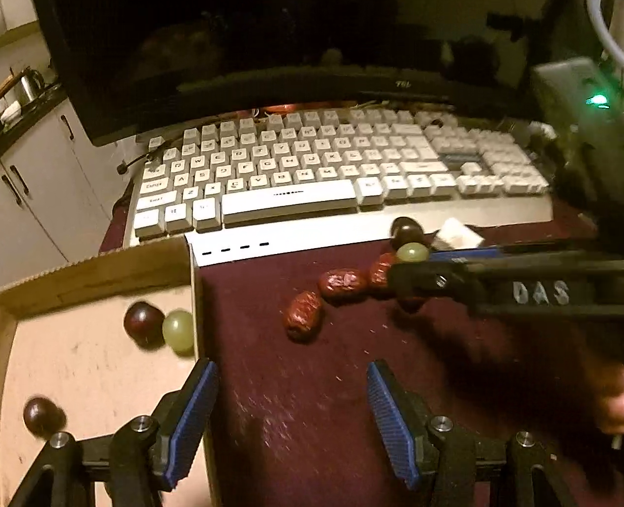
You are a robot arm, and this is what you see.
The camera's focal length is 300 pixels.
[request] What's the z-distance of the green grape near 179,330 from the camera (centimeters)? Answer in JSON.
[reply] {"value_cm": 15.7}
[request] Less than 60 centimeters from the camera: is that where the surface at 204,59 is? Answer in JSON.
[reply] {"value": true}
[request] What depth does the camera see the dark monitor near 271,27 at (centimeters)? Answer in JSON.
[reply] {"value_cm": 22.6}
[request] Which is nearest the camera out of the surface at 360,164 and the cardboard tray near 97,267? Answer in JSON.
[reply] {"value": "cardboard tray near 97,267"}
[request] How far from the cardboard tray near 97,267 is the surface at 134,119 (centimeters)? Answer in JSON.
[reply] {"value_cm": 18.7}
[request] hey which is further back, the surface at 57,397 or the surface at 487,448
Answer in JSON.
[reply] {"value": "surface at 57,397"}
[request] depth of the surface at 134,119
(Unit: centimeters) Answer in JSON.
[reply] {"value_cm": 26.4}
